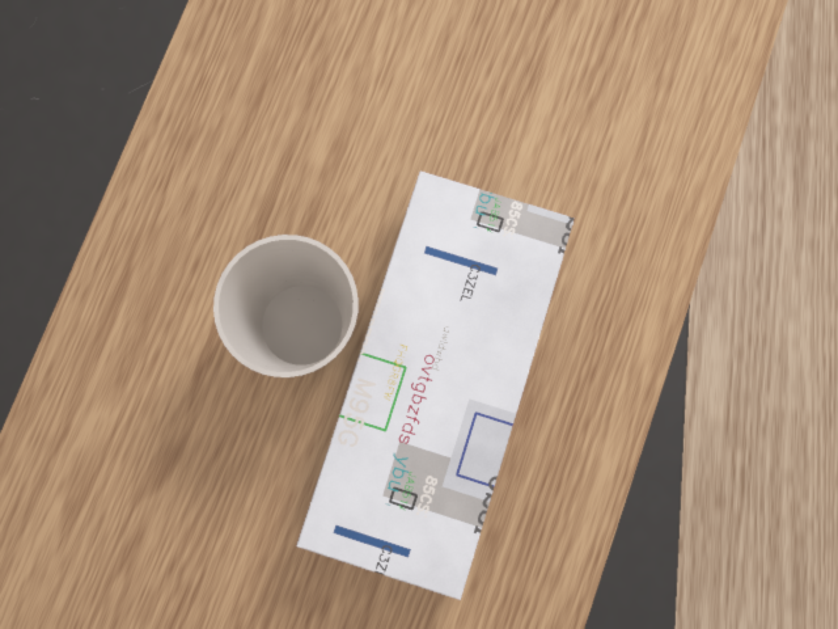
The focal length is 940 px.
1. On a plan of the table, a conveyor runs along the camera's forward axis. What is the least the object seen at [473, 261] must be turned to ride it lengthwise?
About 17°
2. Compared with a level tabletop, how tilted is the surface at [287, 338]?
About 0°
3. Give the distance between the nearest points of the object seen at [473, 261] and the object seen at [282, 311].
About 10 millimeters
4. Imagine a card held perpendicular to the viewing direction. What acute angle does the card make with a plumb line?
About 81°
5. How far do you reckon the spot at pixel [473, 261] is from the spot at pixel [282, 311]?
About 140 millimeters
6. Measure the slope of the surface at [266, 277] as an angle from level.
About 81°
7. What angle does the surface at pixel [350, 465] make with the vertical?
About 90°
